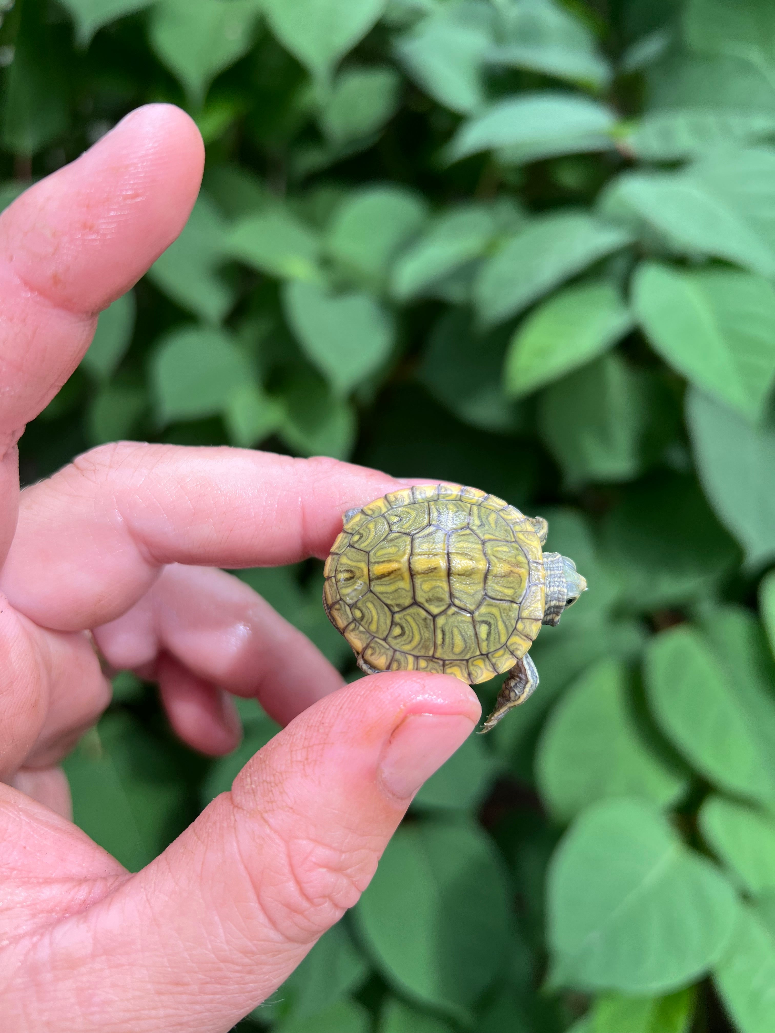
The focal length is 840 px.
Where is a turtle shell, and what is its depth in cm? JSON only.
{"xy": [437, 582], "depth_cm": 10.8}
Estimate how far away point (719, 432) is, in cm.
12.9
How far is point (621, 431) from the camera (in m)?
0.14
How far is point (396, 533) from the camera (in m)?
0.11
